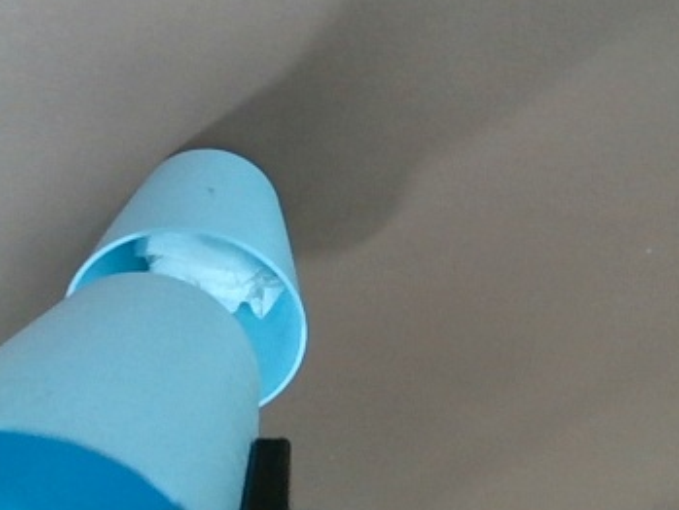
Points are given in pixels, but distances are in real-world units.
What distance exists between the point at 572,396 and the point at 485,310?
6.8 centimetres

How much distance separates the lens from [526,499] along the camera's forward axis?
402 mm

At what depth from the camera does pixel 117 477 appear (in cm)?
20.1

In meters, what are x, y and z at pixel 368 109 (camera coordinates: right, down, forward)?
(0.011, -0.055, 0.285)

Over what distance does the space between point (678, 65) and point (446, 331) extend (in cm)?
14.4

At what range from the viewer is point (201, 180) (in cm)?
25.4

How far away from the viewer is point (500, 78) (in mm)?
282

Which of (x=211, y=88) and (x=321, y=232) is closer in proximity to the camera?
(x=211, y=88)

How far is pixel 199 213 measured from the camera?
22.6cm

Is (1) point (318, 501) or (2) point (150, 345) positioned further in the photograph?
(1) point (318, 501)

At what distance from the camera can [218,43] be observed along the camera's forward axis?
0.879 feet

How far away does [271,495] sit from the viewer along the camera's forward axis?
13.7 cm

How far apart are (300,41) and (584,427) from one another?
9.23 inches

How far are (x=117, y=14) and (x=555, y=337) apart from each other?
9.13 inches

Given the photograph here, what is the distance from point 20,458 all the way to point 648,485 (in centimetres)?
32.6

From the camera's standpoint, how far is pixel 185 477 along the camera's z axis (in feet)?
0.422

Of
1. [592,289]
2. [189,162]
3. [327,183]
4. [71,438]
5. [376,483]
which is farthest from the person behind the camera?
[376,483]

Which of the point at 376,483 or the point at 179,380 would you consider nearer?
the point at 179,380

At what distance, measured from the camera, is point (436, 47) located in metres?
0.274

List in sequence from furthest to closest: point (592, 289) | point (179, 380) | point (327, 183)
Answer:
point (592, 289) > point (327, 183) > point (179, 380)

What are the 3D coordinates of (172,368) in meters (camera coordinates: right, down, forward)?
(-0.034, 0.023, 0.154)

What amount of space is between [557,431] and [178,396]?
274mm

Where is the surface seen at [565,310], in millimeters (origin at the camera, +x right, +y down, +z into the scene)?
(99, 24, 340)
